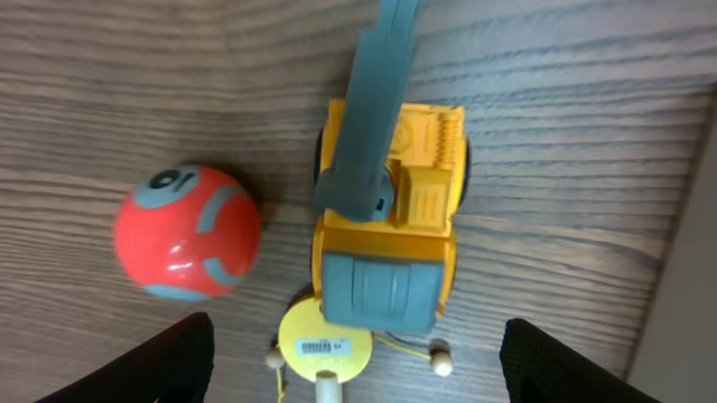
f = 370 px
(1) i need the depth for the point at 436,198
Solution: The point at 436,198 is at a depth of 0.110 m.
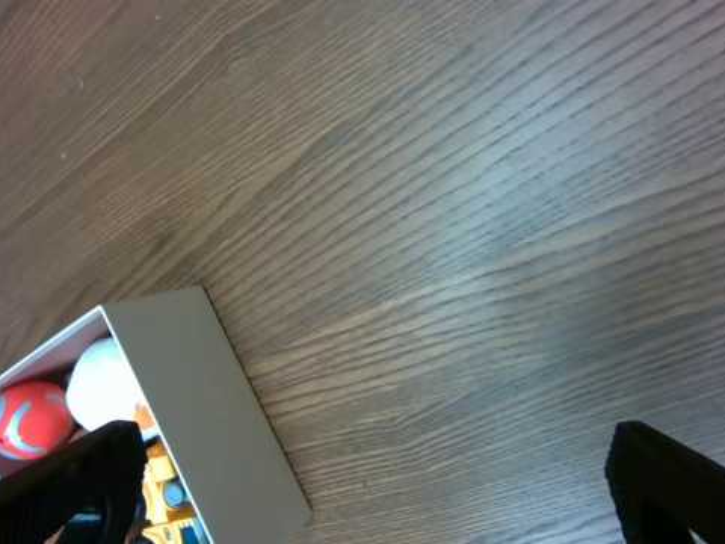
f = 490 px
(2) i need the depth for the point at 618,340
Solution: The point at 618,340 is at a depth of 0.272 m.
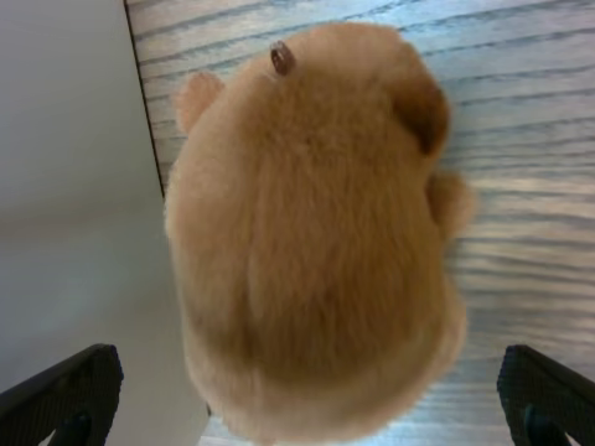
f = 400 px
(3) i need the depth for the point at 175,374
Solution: The point at 175,374 is at a depth of 0.172 m.
